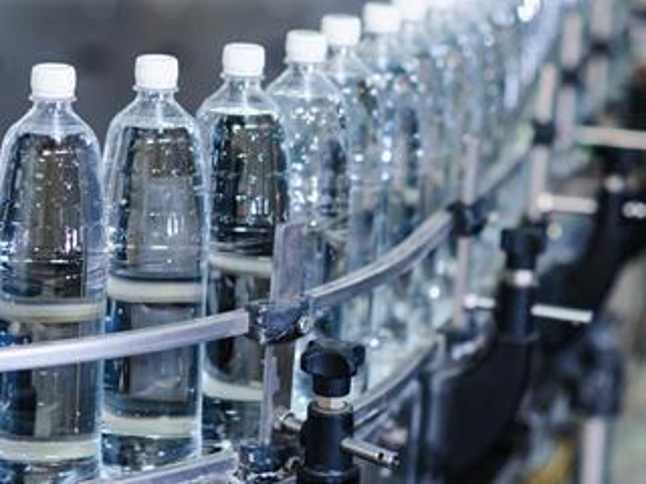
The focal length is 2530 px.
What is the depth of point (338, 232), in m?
1.95
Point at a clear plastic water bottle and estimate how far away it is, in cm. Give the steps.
Position in the image: (154, 273)
Endpoints: (150, 466), (158, 55)
Apparent size = √((158 − 150)² + (466 − 55)²) = 411 px
Actual size ≈ 29.0 cm
Depth = focal length × actual size ÷ apparent size = 2530 × 29.0 ÷ 411 = 178.5 cm
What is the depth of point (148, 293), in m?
1.77
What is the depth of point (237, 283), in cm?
184.5
